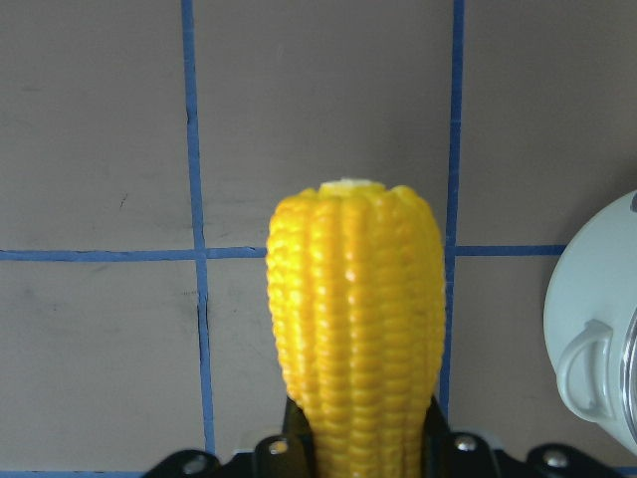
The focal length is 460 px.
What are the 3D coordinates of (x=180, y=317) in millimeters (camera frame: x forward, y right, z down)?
(451, -139, 77)

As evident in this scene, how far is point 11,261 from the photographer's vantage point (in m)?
0.44

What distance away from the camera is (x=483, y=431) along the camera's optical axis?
1.545ft

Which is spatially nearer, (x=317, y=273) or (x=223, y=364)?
(x=317, y=273)

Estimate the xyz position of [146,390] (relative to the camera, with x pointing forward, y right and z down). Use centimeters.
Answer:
(46.4, -17.8, 15.4)

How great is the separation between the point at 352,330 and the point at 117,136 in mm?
382

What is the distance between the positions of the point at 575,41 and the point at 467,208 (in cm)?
17.5

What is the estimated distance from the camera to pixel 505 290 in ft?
1.47

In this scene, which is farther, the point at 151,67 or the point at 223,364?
the point at 223,364

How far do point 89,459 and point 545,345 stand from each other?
47.2 centimetres

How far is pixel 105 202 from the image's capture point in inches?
17.04

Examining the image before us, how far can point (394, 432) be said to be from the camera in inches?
4.81

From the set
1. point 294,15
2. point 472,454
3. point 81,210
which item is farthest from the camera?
point 81,210

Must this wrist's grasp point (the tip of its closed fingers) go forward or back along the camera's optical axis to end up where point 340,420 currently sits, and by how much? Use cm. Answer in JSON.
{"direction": "back", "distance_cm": 3.9}

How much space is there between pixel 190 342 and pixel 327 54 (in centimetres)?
30.2

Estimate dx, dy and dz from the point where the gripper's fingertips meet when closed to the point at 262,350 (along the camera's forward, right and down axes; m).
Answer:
(0.296, -0.072, 0.053)

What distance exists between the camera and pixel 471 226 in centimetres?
43.6

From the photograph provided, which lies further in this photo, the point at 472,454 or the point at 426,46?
the point at 426,46

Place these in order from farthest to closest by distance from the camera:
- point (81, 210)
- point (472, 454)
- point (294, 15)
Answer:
point (81, 210) → point (294, 15) → point (472, 454)

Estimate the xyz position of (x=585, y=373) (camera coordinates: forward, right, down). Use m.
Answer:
(0.352, 0.201, 0.104)

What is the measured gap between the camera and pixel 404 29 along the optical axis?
1.336ft

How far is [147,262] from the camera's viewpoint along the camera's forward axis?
44.2 cm

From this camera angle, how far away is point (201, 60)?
41.2 centimetres

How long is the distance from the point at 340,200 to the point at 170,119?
347 mm

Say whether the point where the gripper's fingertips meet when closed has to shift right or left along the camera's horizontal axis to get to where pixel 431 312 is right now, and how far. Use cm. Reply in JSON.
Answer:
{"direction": "right", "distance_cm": 1.8}

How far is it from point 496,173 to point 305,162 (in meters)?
0.18

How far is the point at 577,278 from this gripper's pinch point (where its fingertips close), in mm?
301
